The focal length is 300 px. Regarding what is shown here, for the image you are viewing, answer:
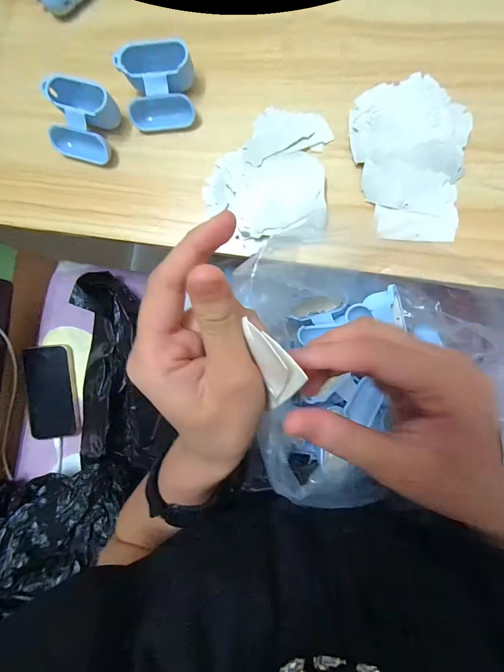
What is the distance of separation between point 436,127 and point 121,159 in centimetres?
30.2

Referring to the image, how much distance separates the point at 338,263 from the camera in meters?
0.289

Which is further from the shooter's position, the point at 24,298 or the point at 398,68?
the point at 24,298

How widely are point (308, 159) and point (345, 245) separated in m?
0.085

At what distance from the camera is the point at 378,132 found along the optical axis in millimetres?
271

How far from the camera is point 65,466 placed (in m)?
0.495

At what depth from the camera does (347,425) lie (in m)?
0.136

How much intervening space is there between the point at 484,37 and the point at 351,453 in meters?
0.422

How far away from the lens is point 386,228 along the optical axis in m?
0.285

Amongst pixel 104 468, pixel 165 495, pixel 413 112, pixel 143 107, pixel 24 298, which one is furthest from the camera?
pixel 24 298

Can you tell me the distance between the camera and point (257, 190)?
0.284 m

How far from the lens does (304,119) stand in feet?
0.956

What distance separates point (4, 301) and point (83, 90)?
313 mm

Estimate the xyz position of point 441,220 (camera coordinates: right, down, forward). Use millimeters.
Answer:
(173, -106, 278)

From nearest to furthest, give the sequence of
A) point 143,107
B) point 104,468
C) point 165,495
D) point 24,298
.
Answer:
point 165,495, point 143,107, point 104,468, point 24,298

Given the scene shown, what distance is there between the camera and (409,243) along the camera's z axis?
0.942ft

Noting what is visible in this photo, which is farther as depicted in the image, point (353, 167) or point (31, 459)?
point (31, 459)

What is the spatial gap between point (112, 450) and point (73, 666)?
13.43 inches

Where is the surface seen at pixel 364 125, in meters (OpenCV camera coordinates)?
(0.101, -0.190, 0.274)

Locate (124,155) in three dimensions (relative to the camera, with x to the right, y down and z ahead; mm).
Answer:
(-135, -191, 320)

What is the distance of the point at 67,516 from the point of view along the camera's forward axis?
419 millimetres

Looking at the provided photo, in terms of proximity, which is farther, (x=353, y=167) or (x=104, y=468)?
(x=104, y=468)

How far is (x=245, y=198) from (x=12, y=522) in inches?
20.50
